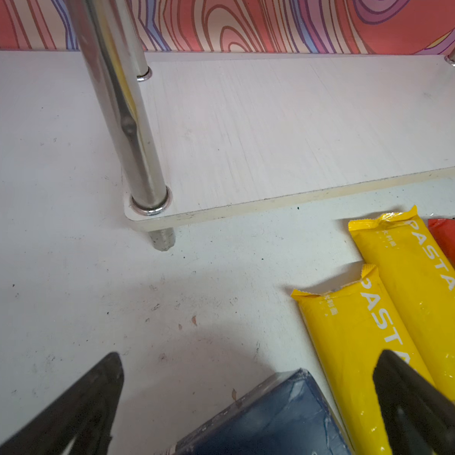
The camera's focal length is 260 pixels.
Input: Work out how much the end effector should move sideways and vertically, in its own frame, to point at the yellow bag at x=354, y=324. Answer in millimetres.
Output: 90 right, 77 down
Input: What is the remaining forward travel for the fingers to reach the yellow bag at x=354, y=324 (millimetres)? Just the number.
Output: 90
